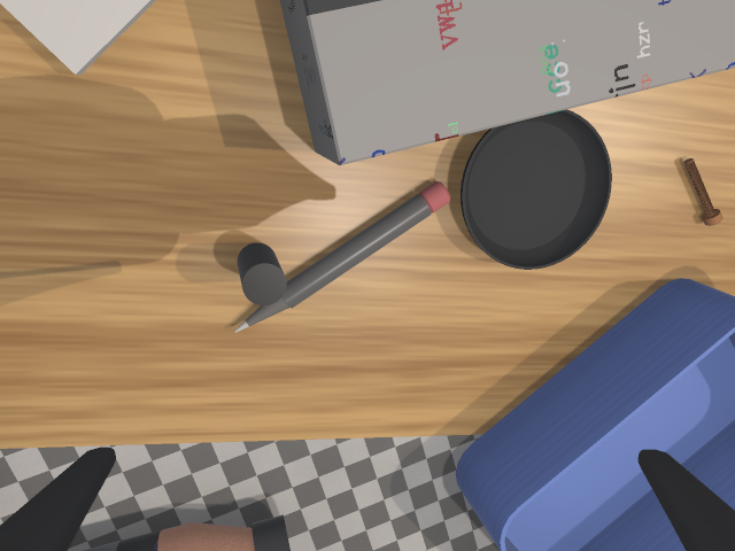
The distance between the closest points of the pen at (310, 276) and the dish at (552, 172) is 0.4 centimeters.
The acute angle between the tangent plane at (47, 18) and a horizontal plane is 0°.
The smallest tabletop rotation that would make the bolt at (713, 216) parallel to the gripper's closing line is 57°.
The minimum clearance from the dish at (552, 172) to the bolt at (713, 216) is 4.1 centimeters.
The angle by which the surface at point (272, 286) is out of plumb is 90°.
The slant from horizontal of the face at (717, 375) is 0°.
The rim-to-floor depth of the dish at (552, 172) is 0.9 centimeters.
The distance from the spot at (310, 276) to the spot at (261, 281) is 3.1 centimeters.
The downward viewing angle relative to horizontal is 69°.
